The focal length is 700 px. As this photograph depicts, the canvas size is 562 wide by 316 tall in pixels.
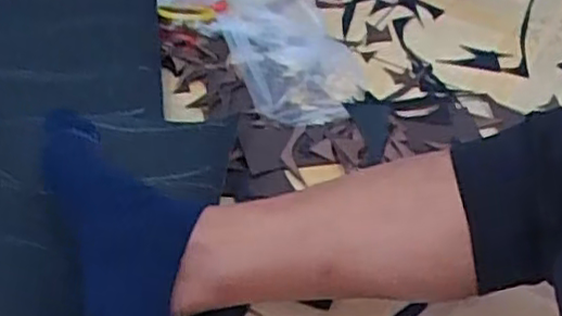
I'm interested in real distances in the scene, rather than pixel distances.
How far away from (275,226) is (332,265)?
0.053 m

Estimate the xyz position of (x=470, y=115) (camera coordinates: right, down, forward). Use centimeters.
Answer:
(21.2, -4.7, 78.5)

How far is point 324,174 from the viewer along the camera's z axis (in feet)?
2.309

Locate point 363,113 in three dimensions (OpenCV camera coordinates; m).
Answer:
(0.090, -0.048, 0.762)

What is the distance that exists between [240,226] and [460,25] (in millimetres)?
511

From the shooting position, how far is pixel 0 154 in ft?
2.181

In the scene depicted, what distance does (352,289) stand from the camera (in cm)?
53.2

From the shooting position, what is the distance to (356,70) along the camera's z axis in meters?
0.830

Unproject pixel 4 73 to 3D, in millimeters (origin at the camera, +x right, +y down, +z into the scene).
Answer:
(-310, -95, 783)

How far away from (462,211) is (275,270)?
14.5cm

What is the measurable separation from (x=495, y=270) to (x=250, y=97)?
359mm

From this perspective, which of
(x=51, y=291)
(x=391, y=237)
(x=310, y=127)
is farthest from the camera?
(x=310, y=127)

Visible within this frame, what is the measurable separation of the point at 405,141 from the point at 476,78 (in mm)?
156

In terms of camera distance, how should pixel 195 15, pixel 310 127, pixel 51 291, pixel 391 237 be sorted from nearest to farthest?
pixel 391 237 < pixel 51 291 < pixel 310 127 < pixel 195 15

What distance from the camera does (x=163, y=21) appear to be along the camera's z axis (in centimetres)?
87.2

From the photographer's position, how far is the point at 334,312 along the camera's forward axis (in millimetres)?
578

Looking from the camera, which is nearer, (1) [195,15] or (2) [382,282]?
(2) [382,282]

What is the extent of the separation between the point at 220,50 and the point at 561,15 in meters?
0.455

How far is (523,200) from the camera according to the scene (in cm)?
50.2

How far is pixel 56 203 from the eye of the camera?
631 mm

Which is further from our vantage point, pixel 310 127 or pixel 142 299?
pixel 310 127

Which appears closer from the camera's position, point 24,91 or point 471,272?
point 471,272

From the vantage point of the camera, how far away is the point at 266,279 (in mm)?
529
